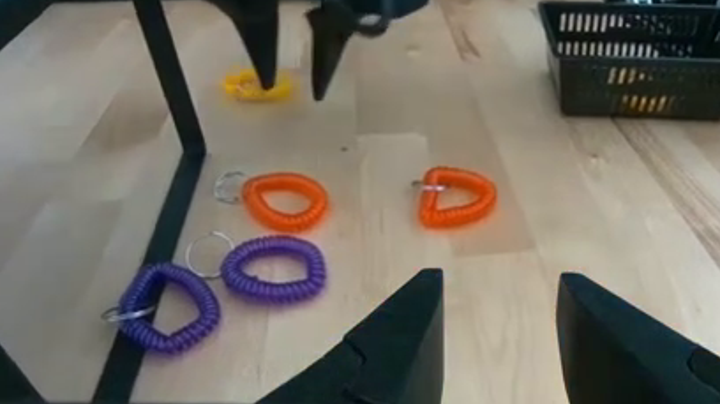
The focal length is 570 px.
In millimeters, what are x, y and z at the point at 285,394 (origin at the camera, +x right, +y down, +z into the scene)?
(-8, 21, 63)

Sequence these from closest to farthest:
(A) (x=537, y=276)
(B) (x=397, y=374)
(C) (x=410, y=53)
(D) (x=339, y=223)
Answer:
(B) (x=397, y=374) → (A) (x=537, y=276) → (D) (x=339, y=223) → (C) (x=410, y=53)

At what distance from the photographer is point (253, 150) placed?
40.1cm

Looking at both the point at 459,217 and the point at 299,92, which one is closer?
the point at 459,217

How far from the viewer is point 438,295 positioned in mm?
92

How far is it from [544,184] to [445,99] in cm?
12.5

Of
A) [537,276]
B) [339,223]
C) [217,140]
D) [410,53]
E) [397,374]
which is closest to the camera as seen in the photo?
[397,374]

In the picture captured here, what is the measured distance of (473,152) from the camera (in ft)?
1.253

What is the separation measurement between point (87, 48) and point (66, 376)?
0.374 meters

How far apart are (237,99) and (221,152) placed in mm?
75

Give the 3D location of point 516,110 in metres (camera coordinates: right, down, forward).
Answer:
(0.119, -0.070, 0.422)

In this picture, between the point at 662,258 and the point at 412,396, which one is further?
the point at 662,258

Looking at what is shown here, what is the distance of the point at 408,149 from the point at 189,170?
14.1 centimetres

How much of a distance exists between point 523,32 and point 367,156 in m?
0.254

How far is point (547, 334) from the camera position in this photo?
0.258 m

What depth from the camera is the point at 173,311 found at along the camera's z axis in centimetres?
29.3

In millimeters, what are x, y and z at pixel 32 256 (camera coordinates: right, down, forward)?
(-173, 29, 332)

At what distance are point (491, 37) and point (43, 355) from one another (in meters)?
0.433

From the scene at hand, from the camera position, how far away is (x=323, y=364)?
70mm

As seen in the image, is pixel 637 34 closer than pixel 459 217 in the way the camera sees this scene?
No

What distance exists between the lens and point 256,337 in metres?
0.274

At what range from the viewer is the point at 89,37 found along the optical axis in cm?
56.8

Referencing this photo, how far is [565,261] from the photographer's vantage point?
294 mm
